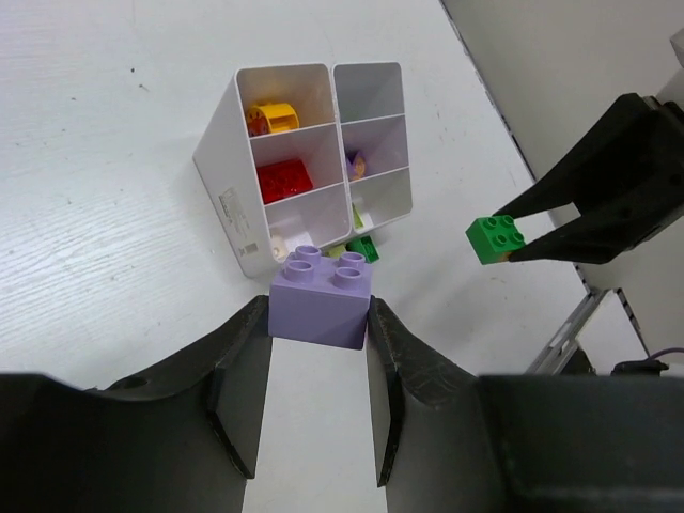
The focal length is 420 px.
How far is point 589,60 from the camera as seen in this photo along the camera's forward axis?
714 mm

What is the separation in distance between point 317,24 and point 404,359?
0.593 metres

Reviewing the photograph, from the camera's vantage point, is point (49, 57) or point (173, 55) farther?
point (173, 55)

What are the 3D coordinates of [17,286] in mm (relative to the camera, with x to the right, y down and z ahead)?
(-244, 20, 319)

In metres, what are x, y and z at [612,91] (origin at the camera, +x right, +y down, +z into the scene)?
(0.476, -0.289, 0.708)

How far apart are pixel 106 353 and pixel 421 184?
447mm

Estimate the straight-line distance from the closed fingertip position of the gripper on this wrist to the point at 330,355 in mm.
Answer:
315

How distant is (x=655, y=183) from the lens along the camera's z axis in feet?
0.859

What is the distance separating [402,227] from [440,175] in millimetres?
129

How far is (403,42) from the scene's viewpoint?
0.666 meters

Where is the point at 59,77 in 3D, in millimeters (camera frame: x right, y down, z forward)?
(-247, -165, 373)

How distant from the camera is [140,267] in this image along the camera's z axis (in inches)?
14.62

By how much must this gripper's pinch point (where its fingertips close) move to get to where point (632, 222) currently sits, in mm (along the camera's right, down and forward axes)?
(212, -43, 138)

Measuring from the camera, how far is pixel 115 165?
38.2 cm

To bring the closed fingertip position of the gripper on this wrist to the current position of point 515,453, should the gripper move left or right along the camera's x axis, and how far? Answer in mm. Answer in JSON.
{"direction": "right", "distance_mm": 21}

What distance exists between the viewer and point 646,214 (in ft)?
0.872

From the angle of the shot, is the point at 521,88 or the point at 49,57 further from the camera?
the point at 521,88

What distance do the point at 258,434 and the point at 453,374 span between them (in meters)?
0.071

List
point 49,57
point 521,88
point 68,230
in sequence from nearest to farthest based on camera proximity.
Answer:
point 68,230 < point 49,57 < point 521,88

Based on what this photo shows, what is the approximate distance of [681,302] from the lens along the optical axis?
30.00 inches

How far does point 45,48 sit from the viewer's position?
0.373 m

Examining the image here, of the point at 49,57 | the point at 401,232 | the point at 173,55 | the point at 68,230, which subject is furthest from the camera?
the point at 401,232

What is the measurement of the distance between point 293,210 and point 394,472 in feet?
1.168

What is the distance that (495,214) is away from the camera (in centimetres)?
33.4

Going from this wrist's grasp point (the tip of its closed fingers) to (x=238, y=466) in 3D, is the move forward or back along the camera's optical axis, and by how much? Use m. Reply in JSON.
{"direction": "back", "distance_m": 0.049}

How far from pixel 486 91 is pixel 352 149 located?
43.2 centimetres
